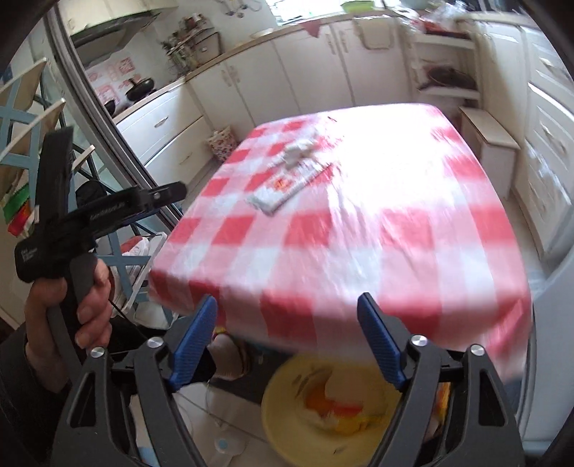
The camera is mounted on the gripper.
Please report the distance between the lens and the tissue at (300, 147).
350 millimeters, roughly.
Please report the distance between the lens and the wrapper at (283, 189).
319 millimeters, roughly.
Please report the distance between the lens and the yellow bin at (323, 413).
347 millimeters, roughly.
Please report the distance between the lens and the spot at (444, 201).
202 millimeters, roughly.
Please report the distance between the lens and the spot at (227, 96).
1283 millimeters, roughly.
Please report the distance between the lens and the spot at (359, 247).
208 millimeters, roughly.
